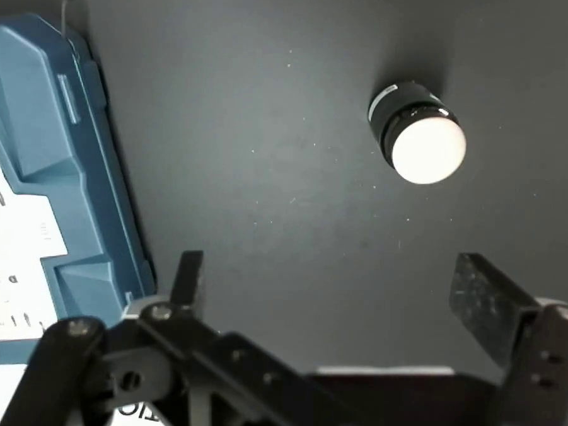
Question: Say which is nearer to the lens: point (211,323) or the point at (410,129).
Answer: the point at (410,129)

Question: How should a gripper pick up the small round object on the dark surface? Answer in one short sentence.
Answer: Grip it gently by its dark sides and avoid touching the pale round end.

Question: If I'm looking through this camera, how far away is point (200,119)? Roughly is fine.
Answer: approximately 48 cm

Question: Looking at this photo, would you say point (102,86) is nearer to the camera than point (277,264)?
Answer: yes

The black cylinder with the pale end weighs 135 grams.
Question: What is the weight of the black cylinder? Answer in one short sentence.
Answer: The black cylinder weighs 135 grams.

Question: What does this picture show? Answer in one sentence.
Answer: A black gripper is over a dark surface with a small black cylinder that has a pale round end, and part of a blue plastic case is at the left.

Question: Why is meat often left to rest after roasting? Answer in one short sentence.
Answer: Resting helps the meat keep its juices when it is cut.

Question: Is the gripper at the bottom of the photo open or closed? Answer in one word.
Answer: Open

